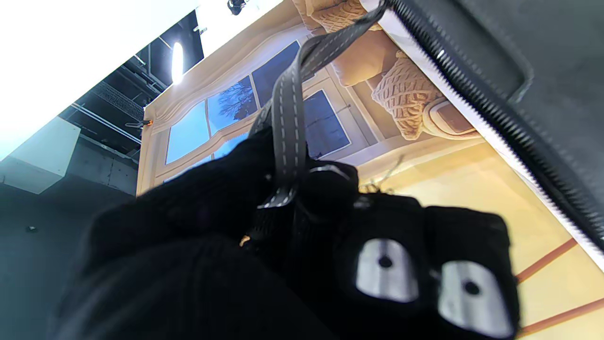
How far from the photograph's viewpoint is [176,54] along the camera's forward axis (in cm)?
416.2

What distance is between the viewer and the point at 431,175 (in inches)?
21.77

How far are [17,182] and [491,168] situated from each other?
262.7 cm

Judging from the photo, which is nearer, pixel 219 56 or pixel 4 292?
pixel 219 56

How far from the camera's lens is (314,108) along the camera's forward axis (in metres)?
0.758

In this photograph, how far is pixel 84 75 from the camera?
1080 millimetres

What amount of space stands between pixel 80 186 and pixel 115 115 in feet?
2.409

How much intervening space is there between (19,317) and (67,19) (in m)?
2.068

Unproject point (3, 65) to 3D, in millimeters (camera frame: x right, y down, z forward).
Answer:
(-1064, -382, 895)

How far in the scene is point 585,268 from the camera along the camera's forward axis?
417 millimetres

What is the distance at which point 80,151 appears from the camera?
7.707 feet

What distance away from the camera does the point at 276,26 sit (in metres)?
1.024

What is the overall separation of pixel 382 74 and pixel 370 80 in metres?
0.040

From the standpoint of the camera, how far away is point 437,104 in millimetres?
639

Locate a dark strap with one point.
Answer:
[288, 108]

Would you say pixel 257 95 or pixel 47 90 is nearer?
pixel 257 95

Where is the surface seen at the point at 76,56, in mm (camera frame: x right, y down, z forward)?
(-887, -456, 1003)

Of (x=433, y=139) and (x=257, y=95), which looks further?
(x=257, y=95)
